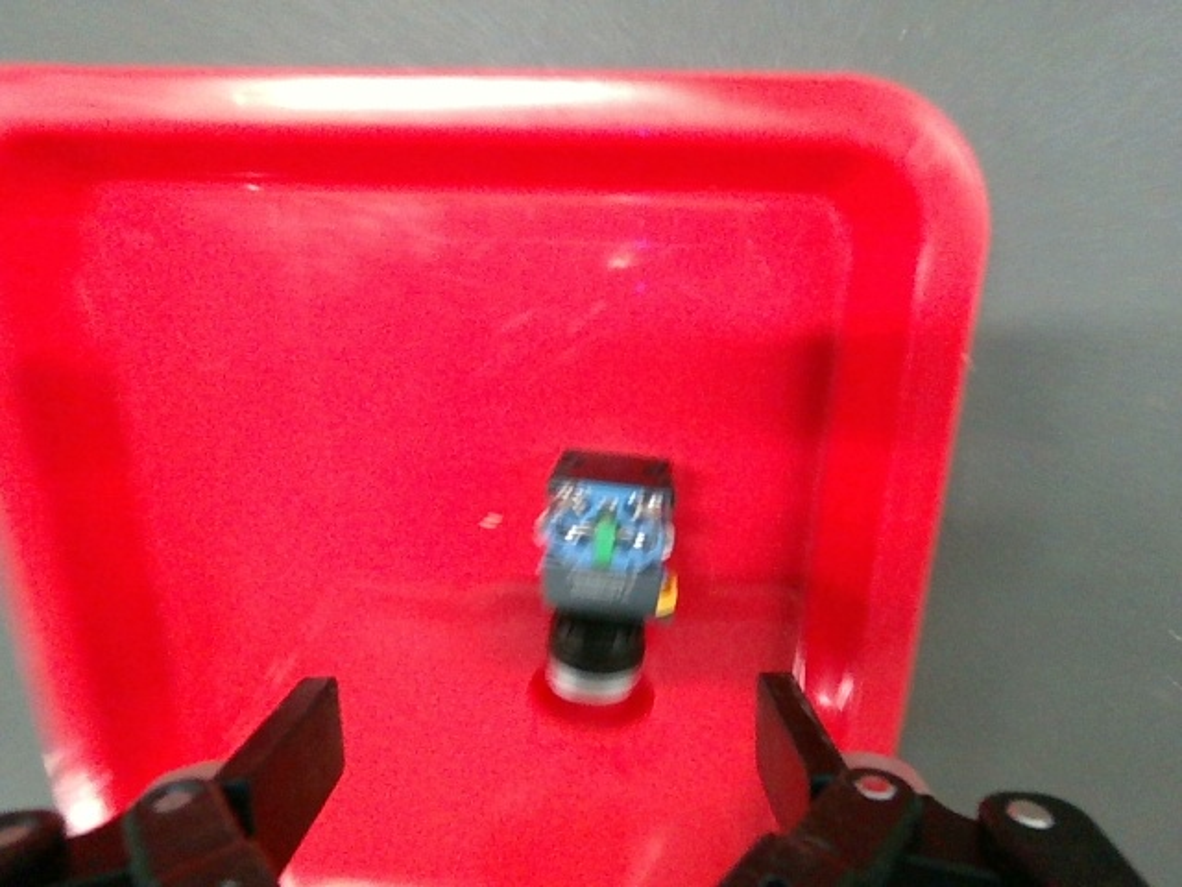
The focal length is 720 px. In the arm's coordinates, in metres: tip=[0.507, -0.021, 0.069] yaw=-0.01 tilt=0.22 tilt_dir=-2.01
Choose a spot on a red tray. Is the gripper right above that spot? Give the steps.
Red tray: pixel (322, 313)
Where the gripper would land: (572, 631)
Offset right in the picture ≈ -0.074 m
Offset up in the picture ≈ 0.088 m
Picture right, in the arm's axes = (cos(yaw), sin(yaw)) = (cos(-0.01), sin(-0.01)) = (1.000, -0.010)
Picture up, in the arm's axes = (-sin(yaw), cos(yaw)) = (0.010, 1.000)
Move = offset right × picture right + offset up × picture up = -0.074 × (1.000, -0.010) + 0.088 × (0.010, 1.000) = (-0.073, 0.089) m
New position = tip + move = (0.507, -0.021) + (-0.073, 0.089) = (0.434, 0.068) m
Distance to move = √((-0.073)² + 0.089²) = 0.115 m
Lined up (within 0.02 m)? 0.115 ≥ 0.02, so no
